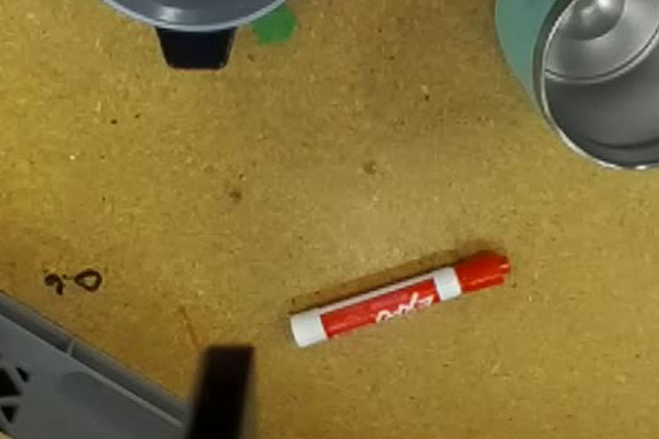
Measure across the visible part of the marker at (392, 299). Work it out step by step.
Physical size: about 12.1 cm
Opposite edges: (293, 332), (508, 262)
Size in pixels = sqrt((508 - 293)^2 + (332 - 262)^2) = 226 px
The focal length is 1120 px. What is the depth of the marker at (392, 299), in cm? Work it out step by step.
Distance from the camera = focal length * physical size / size in pixels = 1120 * 12.1 / 226 = 60.0 cm
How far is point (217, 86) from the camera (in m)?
0.555
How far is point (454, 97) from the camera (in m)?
0.562
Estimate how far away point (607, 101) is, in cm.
51.4
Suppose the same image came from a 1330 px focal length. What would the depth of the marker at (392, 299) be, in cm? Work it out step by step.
Distance from the camera = focal length * physical size / size in pixels = 1330 * 12.1 / 226 = 71.2 cm
